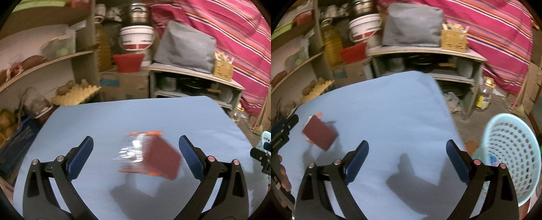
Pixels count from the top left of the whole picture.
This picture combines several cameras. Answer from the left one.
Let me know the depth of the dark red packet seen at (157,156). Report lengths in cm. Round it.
About 16 cm.
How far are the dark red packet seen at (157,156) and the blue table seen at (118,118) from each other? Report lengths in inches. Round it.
Roughly 7 in in a straight line.
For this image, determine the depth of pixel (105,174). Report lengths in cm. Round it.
17 cm.
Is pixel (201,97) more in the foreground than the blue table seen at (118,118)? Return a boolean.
false
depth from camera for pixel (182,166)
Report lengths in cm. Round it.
About 18 cm.
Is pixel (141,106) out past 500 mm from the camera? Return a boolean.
false
